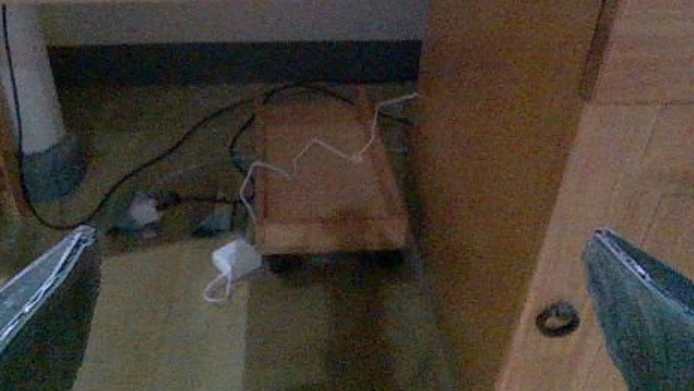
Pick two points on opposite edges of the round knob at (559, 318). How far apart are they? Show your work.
True size ≈ 3.9 cm
Edges: (541, 331), (574, 309)
Size in pixels = √((574 - 541)² + (331 - 309)²) = 40 px
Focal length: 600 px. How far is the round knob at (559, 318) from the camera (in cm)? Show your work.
Distance from the camera = focal length · true size / size in pixels = 600 · 3.9 / 40 = 58.5 cm
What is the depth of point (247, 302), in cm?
92.2
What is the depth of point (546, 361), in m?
0.628
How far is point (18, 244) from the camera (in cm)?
106.3
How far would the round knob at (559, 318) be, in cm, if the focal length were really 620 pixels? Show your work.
Distance from the camera = focal length · true size / size in pixels = 620 · 3.9 / 40 = 60.5 cm
